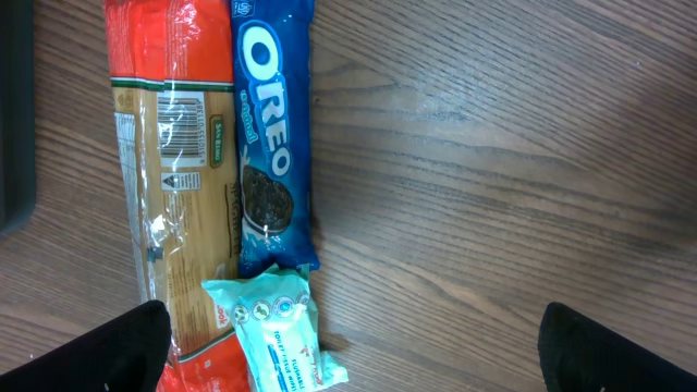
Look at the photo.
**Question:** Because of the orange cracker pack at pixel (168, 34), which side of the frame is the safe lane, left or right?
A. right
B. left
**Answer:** A.

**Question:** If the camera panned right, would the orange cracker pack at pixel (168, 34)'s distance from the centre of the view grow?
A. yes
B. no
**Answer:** A.

